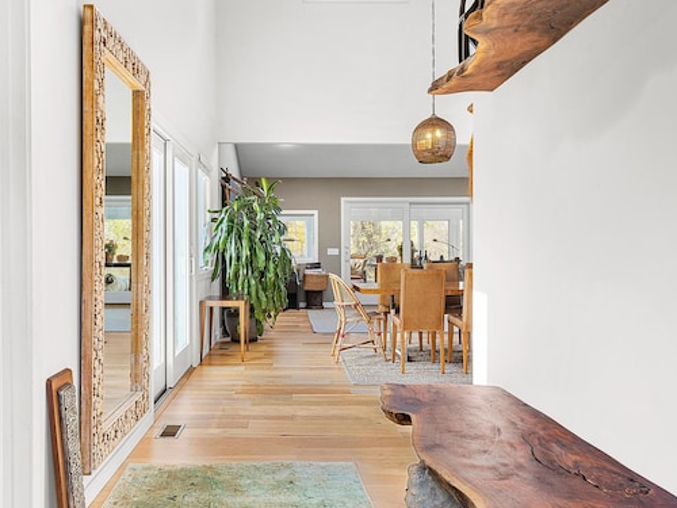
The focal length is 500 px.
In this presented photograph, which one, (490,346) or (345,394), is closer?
(490,346)

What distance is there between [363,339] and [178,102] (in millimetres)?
3518

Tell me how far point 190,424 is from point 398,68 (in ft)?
16.3

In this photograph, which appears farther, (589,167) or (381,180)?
(381,180)

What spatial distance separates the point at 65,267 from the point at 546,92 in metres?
1.80

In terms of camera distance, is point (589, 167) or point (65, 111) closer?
point (589, 167)

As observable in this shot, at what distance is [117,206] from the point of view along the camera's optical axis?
236 centimetres

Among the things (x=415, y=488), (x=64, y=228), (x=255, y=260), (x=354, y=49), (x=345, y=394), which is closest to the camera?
(x=415, y=488)

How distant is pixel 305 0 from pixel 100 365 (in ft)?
17.9

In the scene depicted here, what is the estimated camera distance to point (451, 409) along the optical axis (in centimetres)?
155

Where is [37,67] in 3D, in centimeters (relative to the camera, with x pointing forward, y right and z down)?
(161, -101, -63)

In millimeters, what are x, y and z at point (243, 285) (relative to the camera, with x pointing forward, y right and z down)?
(5056, -985, 320)

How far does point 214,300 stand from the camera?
5210 millimetres

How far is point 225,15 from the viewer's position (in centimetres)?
602

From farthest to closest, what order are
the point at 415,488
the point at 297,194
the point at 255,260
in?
the point at 297,194
the point at 255,260
the point at 415,488

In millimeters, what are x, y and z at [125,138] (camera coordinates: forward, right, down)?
(2485, -1093, -589)

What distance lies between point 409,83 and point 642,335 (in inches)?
221

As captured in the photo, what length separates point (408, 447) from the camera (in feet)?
9.10

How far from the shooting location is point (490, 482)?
106cm

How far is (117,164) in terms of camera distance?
2358 millimetres

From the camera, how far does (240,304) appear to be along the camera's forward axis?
16.2 ft

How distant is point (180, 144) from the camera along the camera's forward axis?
13.2ft

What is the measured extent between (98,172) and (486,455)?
1.79 meters
